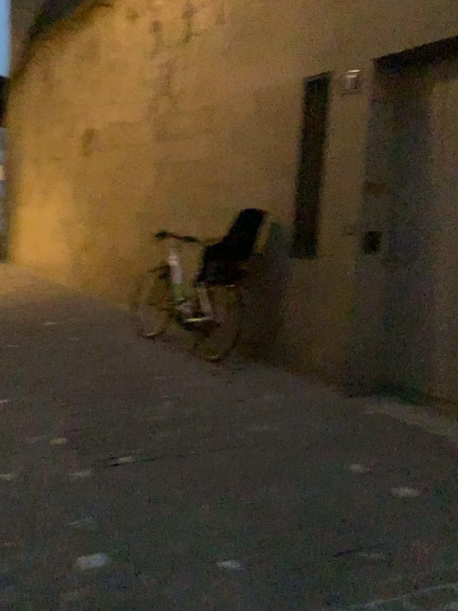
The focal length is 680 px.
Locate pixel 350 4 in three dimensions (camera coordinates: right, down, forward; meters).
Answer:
(0.85, -2.10, 4.61)

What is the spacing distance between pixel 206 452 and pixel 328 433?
0.77 meters

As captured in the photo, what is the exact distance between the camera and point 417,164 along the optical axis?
4469mm

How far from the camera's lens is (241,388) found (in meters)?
5.00

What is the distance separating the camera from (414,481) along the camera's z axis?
3.40 m

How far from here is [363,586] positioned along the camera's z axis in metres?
2.47

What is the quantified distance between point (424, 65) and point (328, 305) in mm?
1758

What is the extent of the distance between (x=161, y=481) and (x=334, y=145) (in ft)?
8.79

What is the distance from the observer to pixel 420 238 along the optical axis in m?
4.49

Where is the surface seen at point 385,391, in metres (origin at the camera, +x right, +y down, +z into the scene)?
(1.12, 0.61, 4.88)

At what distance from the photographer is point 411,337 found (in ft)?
15.1

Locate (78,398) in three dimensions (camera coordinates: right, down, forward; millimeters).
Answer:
(-1024, 627, 4711)

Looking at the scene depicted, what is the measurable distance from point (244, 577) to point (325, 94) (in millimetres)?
3454

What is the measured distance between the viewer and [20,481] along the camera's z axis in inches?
133

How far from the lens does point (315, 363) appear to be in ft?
16.4

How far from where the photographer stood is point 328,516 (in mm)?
3021
